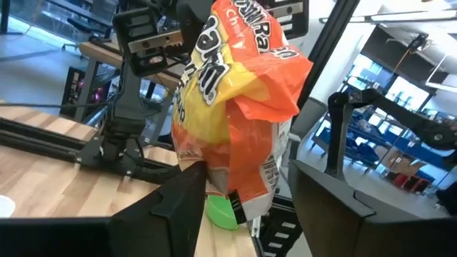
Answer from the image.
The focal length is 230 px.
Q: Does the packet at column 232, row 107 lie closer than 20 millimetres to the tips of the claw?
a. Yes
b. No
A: b
